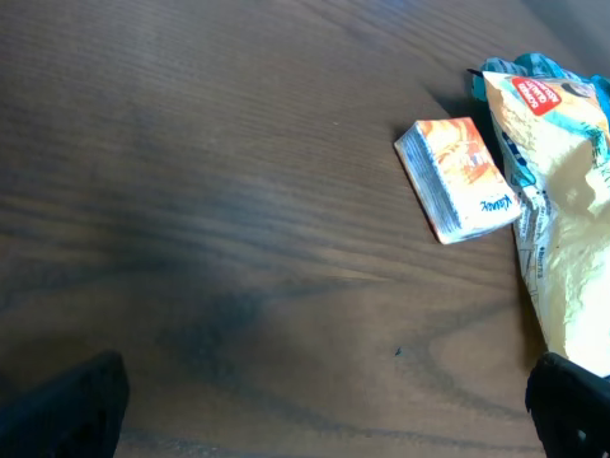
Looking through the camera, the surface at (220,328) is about 17 cm away.
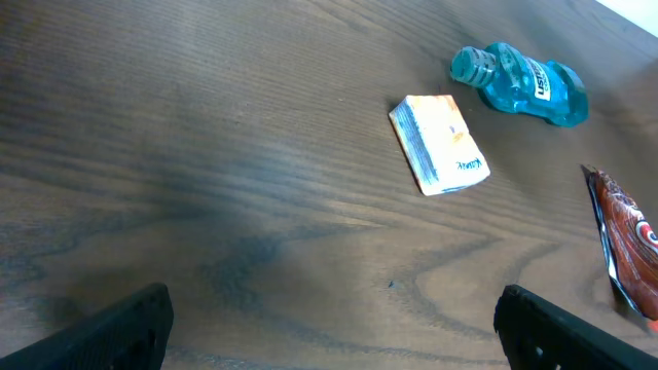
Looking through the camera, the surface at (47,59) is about 17 cm away.
